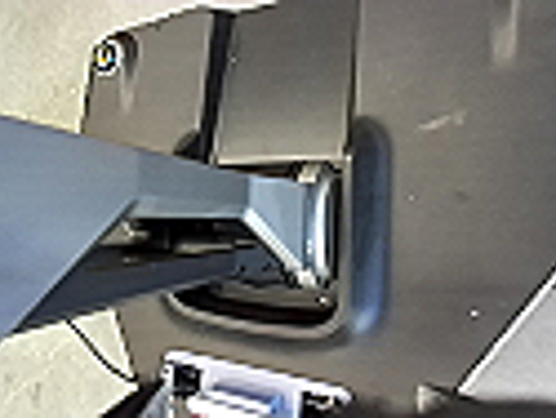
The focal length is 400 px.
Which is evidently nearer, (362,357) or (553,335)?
(362,357)

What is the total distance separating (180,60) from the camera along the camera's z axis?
0.538m

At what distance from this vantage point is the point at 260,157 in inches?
19.85

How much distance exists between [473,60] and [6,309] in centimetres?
42.3

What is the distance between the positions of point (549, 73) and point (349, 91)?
18.1cm

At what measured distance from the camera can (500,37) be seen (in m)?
0.391

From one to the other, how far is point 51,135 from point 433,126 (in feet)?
1.162

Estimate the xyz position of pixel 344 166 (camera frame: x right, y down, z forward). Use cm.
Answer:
(6.1, -3.9, 37.9)

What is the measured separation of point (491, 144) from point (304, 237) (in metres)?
0.195

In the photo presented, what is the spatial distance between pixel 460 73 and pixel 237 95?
26.6 cm

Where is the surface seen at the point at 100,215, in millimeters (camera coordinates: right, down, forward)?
(-67, 3, 145)

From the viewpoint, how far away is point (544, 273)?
13.77 inches

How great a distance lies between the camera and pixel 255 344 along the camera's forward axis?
0.425 meters

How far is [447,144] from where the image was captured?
1.283ft

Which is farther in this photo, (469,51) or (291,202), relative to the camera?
(469,51)

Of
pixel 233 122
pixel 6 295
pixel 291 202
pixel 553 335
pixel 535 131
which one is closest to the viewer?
pixel 6 295

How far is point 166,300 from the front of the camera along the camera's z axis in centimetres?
48.1

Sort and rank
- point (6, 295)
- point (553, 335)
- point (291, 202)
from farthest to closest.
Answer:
point (553, 335)
point (291, 202)
point (6, 295)

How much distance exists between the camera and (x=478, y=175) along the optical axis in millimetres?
379

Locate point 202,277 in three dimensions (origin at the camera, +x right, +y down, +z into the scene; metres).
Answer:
(-0.045, 0.041, 0.236)

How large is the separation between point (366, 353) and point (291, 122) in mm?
275

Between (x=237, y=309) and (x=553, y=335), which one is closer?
(x=237, y=309)

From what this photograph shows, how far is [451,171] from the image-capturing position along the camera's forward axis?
1.264 feet
